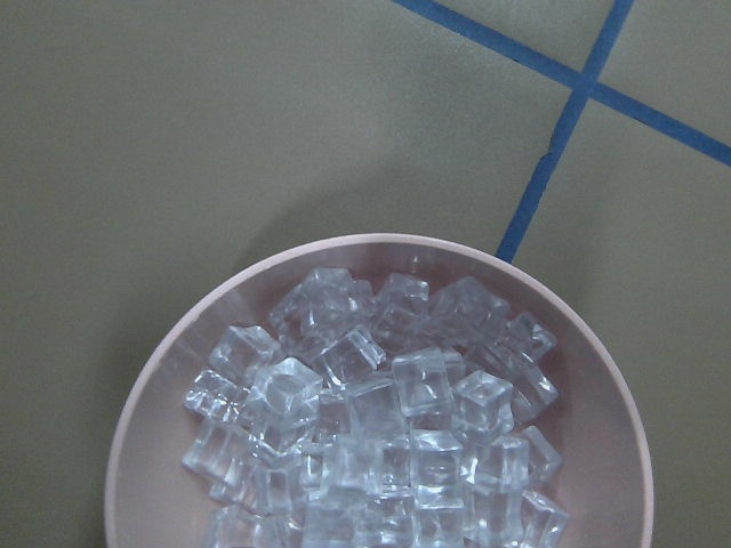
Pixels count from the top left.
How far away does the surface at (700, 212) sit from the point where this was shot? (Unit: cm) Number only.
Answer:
29.8
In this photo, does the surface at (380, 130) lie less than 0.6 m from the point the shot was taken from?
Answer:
yes
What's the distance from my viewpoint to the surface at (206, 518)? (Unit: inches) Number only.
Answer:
9.7
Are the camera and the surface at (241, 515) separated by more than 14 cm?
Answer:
yes
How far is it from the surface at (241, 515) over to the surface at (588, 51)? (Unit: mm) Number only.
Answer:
302
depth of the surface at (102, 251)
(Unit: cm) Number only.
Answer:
28.7
